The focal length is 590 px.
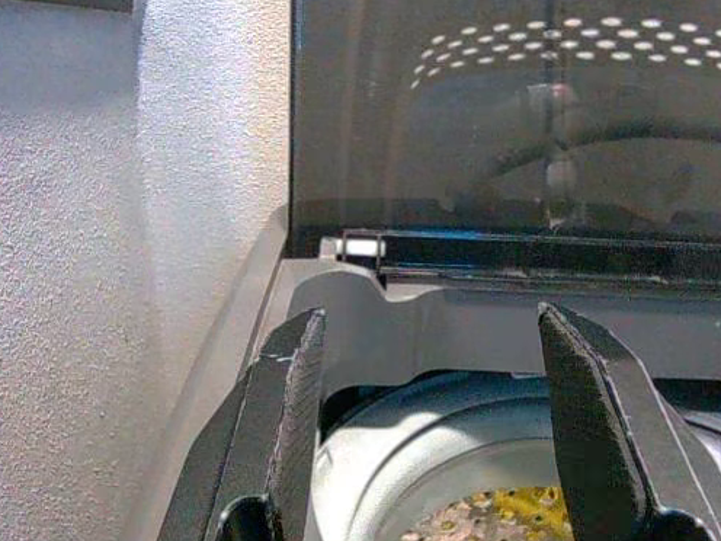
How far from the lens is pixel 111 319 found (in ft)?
1.67

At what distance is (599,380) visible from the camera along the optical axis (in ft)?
0.27

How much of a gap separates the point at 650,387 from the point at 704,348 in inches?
15.93

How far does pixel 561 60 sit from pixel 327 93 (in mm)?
155

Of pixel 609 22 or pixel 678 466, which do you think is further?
pixel 609 22

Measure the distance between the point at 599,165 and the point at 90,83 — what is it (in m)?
0.38

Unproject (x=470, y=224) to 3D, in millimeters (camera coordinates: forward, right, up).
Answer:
(426, 78, 33)

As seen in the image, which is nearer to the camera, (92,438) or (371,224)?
(371,224)

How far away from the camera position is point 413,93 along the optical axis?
15.30 inches

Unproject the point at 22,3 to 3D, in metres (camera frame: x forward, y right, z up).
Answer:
(0.346, -0.201, 0.159)

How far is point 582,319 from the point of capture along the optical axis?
3.96 inches

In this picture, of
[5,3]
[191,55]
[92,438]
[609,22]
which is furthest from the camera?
[191,55]

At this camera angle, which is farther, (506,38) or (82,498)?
(82,498)

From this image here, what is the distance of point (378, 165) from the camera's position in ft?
1.33

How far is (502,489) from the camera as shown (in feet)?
1.74

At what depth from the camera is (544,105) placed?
15.60 inches

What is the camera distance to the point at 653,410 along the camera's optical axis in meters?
0.08

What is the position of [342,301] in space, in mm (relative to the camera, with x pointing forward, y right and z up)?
(385, -12, -20)

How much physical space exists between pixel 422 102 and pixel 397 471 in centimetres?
27.1

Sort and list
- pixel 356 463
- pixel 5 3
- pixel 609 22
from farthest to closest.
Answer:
pixel 356 463 → pixel 609 22 → pixel 5 3

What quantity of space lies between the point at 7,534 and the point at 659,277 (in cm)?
46.2

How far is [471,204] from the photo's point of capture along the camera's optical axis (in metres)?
0.42

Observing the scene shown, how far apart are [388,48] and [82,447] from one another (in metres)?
0.38
